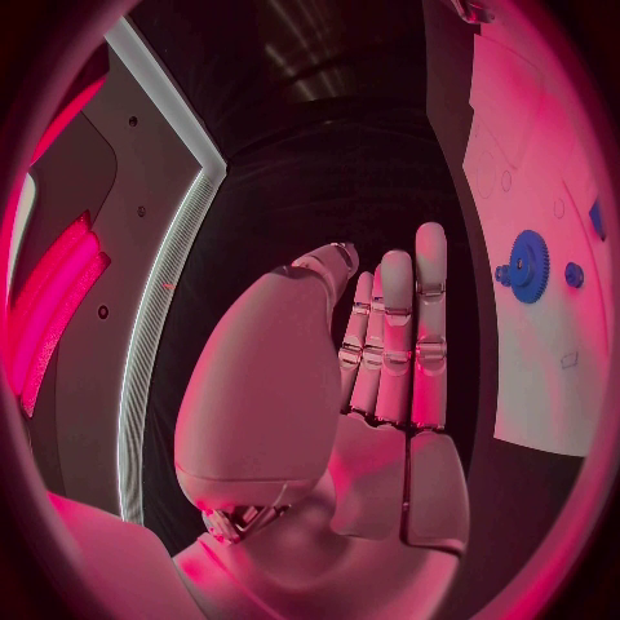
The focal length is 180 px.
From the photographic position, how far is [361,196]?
2.386 feet

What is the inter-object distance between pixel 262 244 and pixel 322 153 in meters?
0.59

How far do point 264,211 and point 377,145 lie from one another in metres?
0.73

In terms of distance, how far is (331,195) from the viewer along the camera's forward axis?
0.80 metres

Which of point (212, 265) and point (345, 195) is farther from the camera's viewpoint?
point (212, 265)

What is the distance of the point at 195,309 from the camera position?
102.6cm

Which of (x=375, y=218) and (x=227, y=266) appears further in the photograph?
(x=227, y=266)

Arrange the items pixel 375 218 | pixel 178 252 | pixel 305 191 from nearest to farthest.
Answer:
1. pixel 375 218
2. pixel 305 191
3. pixel 178 252

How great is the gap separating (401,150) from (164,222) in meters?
1.93

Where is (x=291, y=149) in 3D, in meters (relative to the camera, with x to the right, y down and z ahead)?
(-0.156, -0.939, 1.059)

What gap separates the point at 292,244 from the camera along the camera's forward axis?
0.82 m

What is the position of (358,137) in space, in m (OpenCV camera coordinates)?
(0.273, -0.832, 0.832)

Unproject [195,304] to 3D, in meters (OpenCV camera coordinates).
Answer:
(-0.797, -0.038, 1.039)

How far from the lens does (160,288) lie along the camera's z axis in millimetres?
1164

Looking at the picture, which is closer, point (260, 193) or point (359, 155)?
point (359, 155)

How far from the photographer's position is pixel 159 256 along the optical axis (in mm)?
1166

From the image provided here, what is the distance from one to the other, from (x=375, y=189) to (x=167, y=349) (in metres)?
1.55

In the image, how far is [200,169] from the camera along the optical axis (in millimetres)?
1477

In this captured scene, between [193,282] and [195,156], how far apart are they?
4.312 feet

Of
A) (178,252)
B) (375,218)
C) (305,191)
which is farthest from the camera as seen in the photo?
(178,252)

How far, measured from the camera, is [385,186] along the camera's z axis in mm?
687

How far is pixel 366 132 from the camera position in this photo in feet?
2.69

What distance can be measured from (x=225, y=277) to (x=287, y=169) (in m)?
0.68
